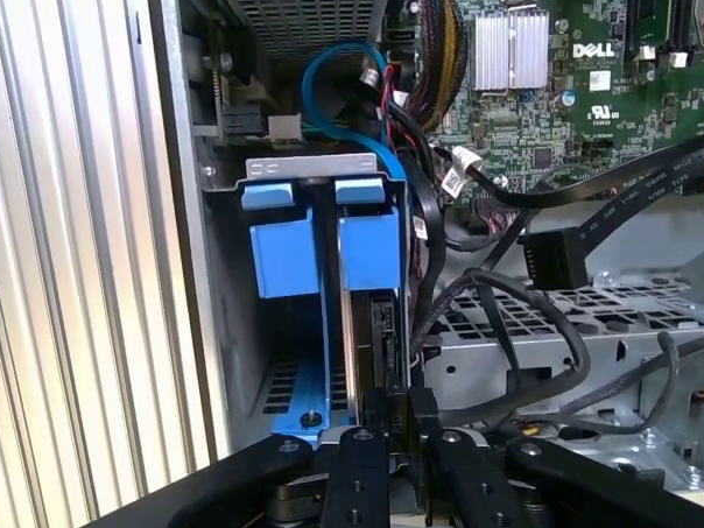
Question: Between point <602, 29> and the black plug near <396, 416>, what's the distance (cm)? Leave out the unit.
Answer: 26.7

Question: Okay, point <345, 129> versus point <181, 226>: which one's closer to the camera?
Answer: point <181, 226>

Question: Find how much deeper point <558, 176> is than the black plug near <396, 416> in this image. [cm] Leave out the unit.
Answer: 13.9

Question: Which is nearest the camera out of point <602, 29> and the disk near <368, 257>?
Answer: disk near <368, 257>

